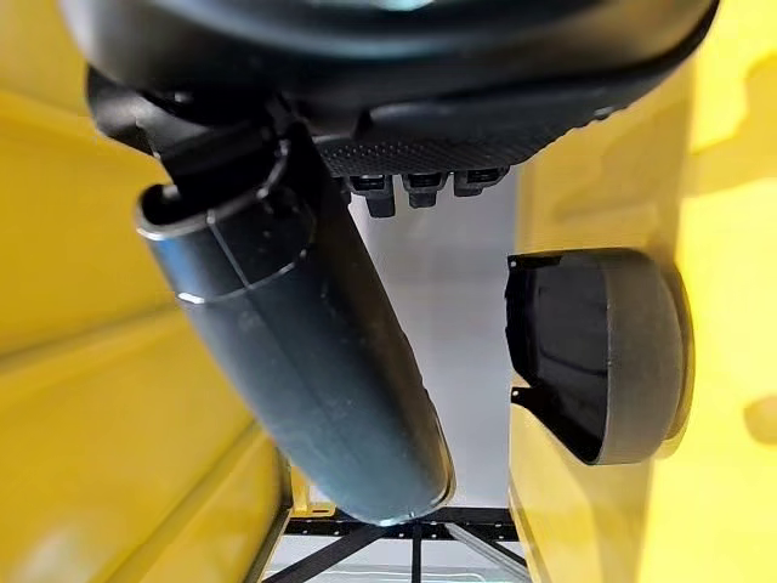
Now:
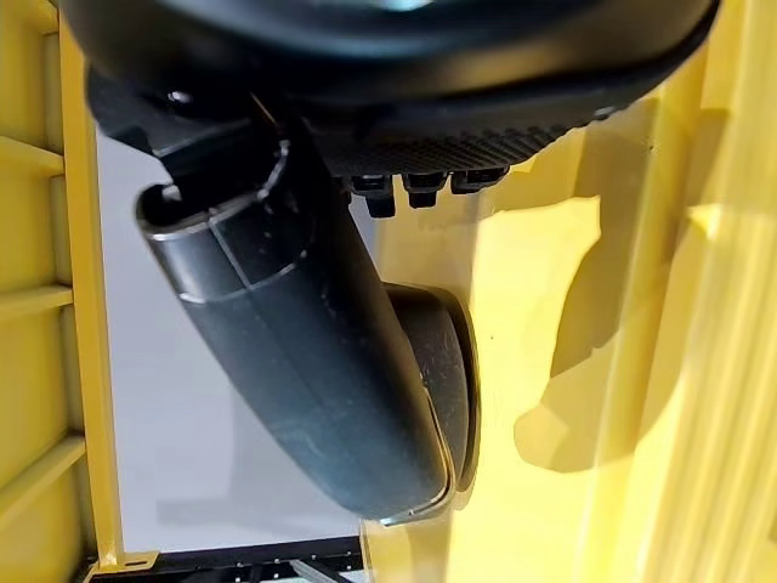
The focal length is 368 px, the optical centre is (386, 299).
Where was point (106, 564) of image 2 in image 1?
[298, 509]
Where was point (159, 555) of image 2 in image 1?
[337, 506]
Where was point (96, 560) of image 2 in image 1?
[291, 506]
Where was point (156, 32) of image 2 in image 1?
on the gripper
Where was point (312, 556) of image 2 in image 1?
[466, 522]
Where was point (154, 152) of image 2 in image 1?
on the gripper
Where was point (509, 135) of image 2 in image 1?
on the gripper
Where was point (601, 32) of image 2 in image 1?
on the gripper
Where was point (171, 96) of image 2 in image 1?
on the gripper
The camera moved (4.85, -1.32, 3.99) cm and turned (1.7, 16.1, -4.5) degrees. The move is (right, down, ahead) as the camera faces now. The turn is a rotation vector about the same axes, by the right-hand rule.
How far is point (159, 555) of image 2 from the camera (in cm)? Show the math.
Same point in image 1: (337, 506)
Lens distortion: small
Without the rotation = (337, 506) rotated by (-1.7, -16.1, 4.5) degrees = (203, 531)
Disparity in x = 203 - 159 = 44 px
Pixels from centre = 203 - 386 = -183 px
Depth = (focal length * move right - pixels from centre * move ahead) / disparity = (368 * 4.85 - (-183) * 3.99) / 44 = (1784.8 - (-730.17)) / 44 = 2514.97 / 44 = 57.2 cm
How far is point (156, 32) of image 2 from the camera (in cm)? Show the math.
Same point in image 1: it moves with the camera, so can't triangulate
Depth by eye ≈ 4.4 cm
